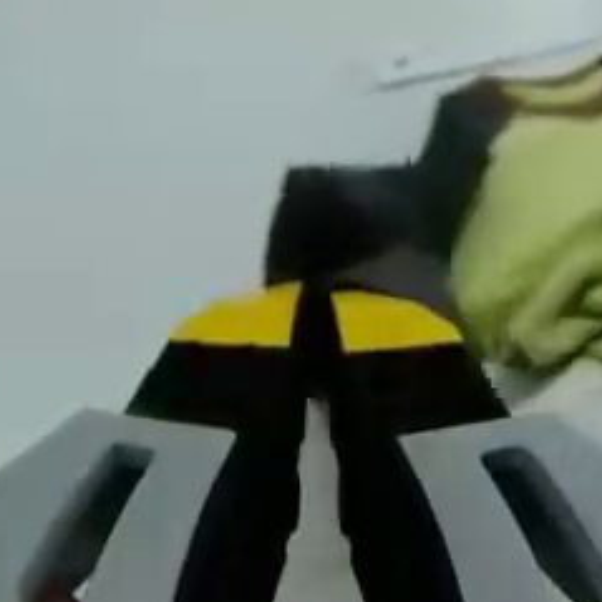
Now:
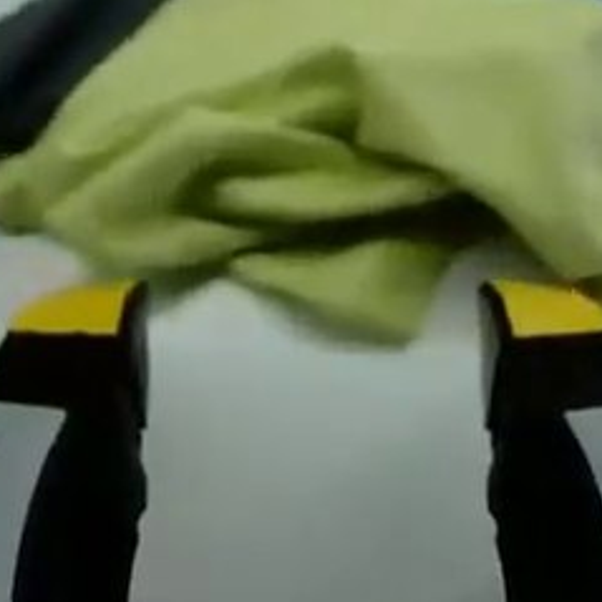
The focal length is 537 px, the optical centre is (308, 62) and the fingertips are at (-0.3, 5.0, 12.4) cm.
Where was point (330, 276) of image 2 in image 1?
out of view
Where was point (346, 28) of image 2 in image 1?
out of view
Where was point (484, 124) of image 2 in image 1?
out of view
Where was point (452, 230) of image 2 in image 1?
out of view
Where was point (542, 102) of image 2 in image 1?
out of view
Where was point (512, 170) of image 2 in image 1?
out of view
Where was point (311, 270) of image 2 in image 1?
out of view
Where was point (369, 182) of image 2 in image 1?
out of view
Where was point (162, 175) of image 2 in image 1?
[563, 294]
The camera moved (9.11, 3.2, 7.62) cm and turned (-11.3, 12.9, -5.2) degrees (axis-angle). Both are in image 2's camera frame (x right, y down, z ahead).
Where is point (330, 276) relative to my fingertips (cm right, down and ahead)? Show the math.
In image 1: out of view, so can't triangulate
Depth by eye: about 15.3 cm
Right of the camera: about 0.7 cm
Down from the camera: about 6.5 cm
Offset = (right, down, depth) - fingertips = (0.7, 6.5, 15.3) - (-0.3, 5.0, 12.4) = (1.0, 1.5, 2.9) cm
Between the fingers? no
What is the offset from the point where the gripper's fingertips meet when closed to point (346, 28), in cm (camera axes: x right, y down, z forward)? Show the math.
In image 1: out of view, so can't triangulate
Depth by eye: about 25.0 cm
Right of the camera = (x - centre x) * depth / focal length = (346 - 308) * 25.0 / 537 = 1.8 cm
Down from the camera = (y - centre y) * depth / focal length = (28 - 62) * 25.0 / 537 = -1.6 cm
Offset = (right, down, depth) - fingertips = (1.8, -1.6, 25.0) - (-0.3, 5.0, 12.4) = (2.1, -6.6, 12.6) cm
Between the fingers? no
